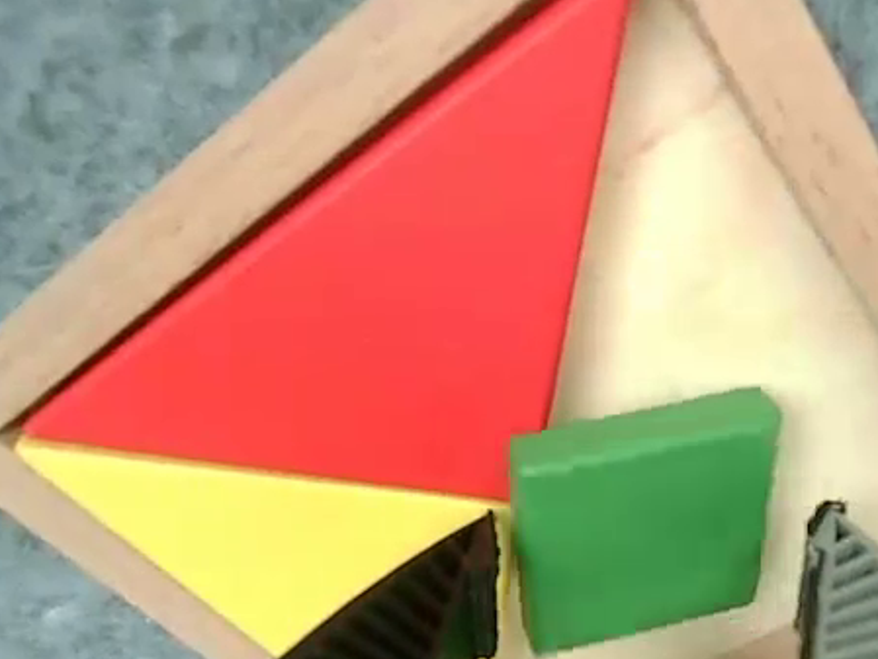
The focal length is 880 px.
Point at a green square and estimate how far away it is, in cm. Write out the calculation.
Location: (644, 517)
Edge pixels: (513, 547), (768, 497)
Span in the image = sqrt((768 - 513)**2 + (547 - 497)**2) = 260 px
Real span ~ 3.5 cm
Distance = focal length * real span / span in the image = 880 * 3.5 / 260 = 11.8 cm
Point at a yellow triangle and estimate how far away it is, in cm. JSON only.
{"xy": [268, 530], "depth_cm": 12.8}
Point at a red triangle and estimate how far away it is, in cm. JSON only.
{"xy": [405, 278], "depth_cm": 10.5}
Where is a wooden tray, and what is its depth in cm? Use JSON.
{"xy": [837, 200], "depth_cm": 10.1}
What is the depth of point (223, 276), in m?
0.106
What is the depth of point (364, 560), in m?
0.130
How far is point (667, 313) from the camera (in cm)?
11.6
